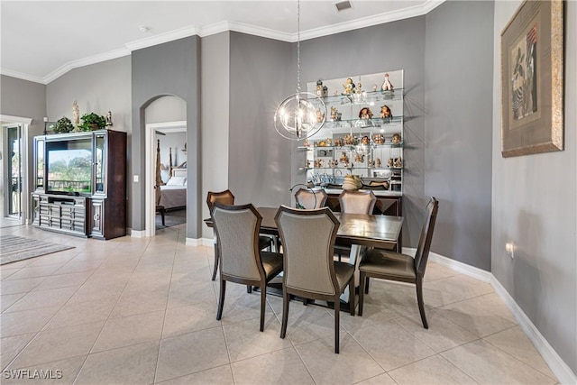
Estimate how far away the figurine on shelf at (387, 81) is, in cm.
425.8
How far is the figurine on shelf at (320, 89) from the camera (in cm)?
464.1
